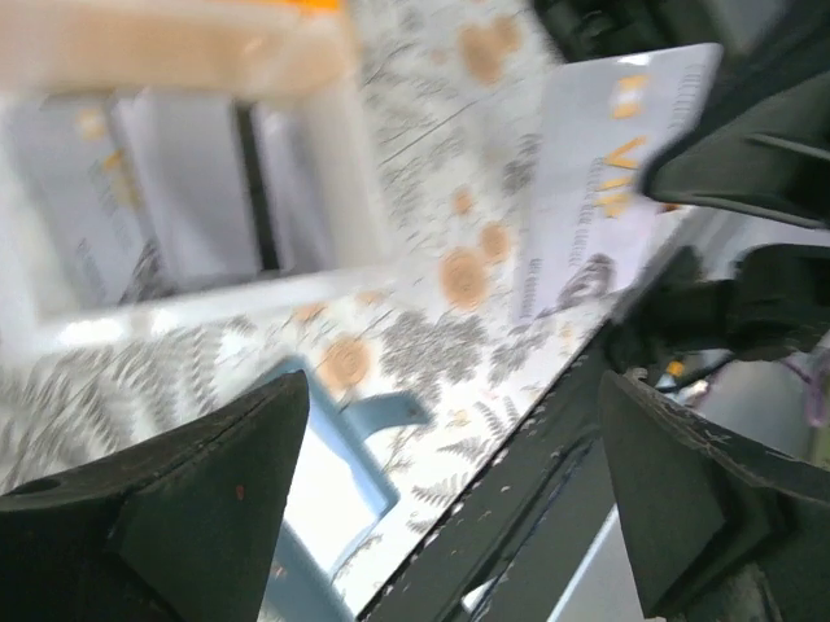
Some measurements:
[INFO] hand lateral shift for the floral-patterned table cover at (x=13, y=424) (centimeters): left: 17.4
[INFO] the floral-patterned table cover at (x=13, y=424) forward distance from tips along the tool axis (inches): 1.0
